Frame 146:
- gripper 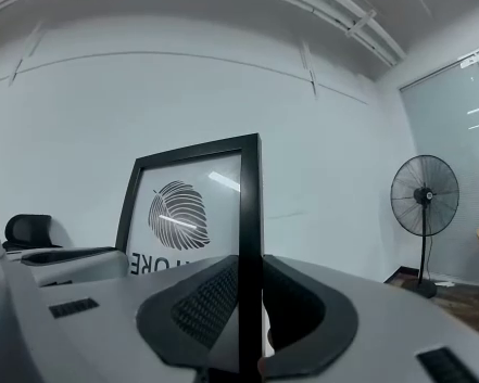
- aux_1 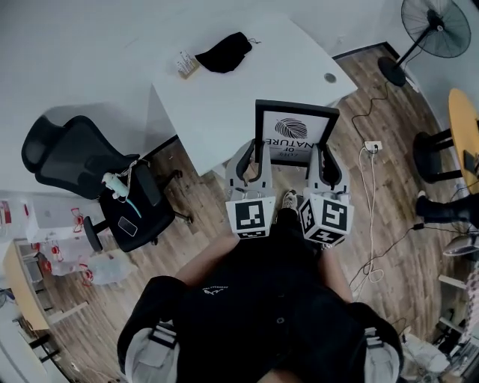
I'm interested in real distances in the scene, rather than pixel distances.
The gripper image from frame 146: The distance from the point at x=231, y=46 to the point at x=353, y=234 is 186 centimetres.
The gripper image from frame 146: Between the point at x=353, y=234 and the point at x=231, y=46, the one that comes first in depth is the point at x=231, y=46.
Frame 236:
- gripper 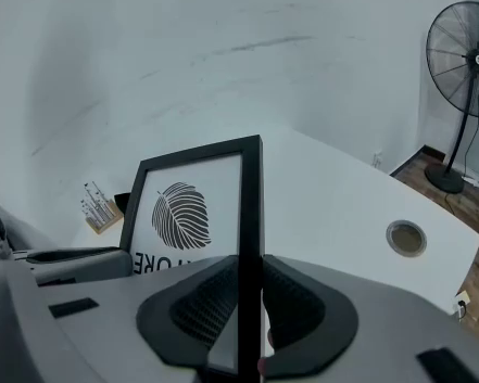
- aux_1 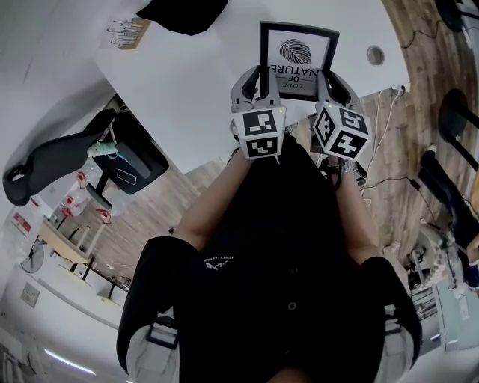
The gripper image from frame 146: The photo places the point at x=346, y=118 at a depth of 130 centimetres.
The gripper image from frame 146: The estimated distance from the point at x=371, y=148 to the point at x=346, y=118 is 48 centimetres.
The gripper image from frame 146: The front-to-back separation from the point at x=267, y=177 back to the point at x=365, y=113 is 43 centimetres.
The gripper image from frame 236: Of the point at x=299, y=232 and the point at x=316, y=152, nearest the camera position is the point at x=299, y=232.
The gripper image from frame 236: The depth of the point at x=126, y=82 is 34 centimetres.
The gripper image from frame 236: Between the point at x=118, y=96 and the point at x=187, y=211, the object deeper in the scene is the point at x=118, y=96.
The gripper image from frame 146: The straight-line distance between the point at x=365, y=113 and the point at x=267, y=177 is 154 centimetres.
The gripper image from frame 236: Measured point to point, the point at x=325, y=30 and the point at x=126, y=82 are 68 centimetres apart.
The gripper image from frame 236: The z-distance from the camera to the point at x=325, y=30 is 38 centimetres.
